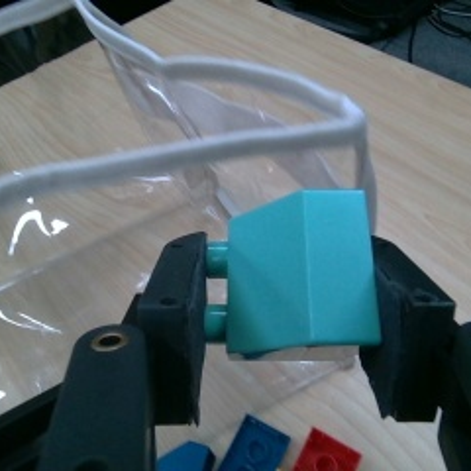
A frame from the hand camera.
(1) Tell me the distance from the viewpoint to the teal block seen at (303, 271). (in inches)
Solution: 3.4 inches
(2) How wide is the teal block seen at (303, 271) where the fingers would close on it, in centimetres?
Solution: 3.2 centimetres
